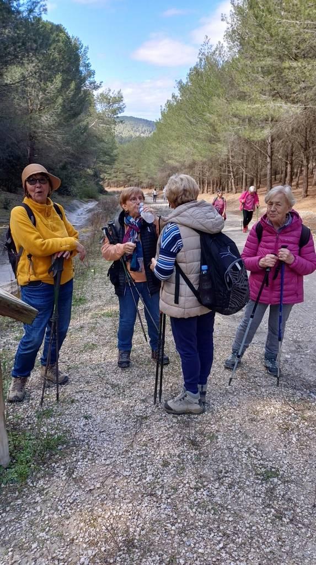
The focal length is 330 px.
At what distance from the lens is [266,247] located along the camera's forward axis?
3.13 m

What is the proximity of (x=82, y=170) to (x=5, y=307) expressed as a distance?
3397 cm

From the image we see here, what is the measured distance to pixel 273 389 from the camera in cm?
327

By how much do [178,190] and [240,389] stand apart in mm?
2052

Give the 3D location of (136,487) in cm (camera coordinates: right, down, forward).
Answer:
(-14, 137, 222)

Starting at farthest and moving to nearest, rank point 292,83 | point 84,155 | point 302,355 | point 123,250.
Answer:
1. point 84,155
2. point 292,83
3. point 302,355
4. point 123,250

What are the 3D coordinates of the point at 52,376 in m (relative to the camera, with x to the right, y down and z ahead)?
(-1.08, 0.96, 3.38)

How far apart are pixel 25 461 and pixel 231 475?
4.79 ft

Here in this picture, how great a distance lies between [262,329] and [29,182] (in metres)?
3.62

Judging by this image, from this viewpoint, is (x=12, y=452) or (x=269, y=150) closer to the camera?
(x=12, y=452)

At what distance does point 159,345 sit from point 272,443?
46.6 inches

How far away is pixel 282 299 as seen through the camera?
3.16m

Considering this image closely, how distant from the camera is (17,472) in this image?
2297mm

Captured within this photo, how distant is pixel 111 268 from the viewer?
3.47 metres

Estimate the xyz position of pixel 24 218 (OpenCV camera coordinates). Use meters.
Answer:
(-1.08, -0.52, 2.69)

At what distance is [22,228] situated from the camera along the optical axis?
2.65 meters

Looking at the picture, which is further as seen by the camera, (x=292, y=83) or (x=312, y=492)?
(x=292, y=83)

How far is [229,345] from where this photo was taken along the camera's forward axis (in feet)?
14.3

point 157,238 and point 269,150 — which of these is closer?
point 157,238

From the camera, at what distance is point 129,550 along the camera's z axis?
1.82 m

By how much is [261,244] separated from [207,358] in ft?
4.01

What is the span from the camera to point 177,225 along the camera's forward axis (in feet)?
7.80

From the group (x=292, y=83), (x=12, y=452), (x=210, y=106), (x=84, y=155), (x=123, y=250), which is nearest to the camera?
(x=12, y=452)
